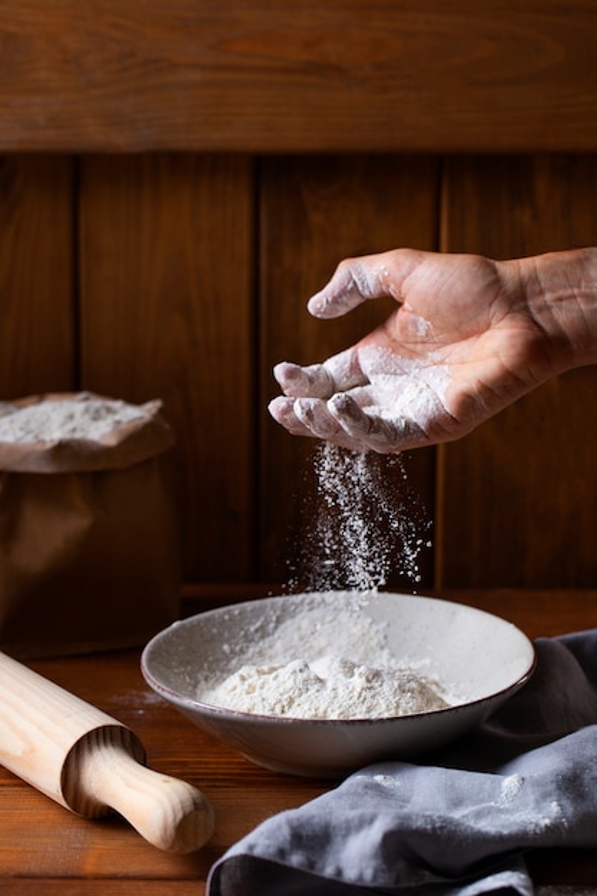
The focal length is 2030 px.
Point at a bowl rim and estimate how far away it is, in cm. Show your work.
Position in the image: (355, 720)
Endpoints: (141, 669), (536, 666)
Size in pixels = √((536 − 141)² + (669 − 666)²) = 395 px
Actual size ≈ 22.1 cm
Distance from the camera = focal length × actual size / size in pixels = 2030 × 22.1 / 395 = 113.6 cm
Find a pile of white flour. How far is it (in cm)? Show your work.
Position in the image: (322, 672)
Endpoints: (202, 686), (440, 689)
Size in pixels = √((440 − 202)² + (689 − 686)²) = 238 px
Actual size ≈ 13.8 cm
Distance from the camera = focal length × actual size / size in pixels = 2030 × 13.8 / 238 = 117.7 cm
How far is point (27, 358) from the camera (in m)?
1.523
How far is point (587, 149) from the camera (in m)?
1.437
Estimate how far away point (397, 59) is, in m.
1.431
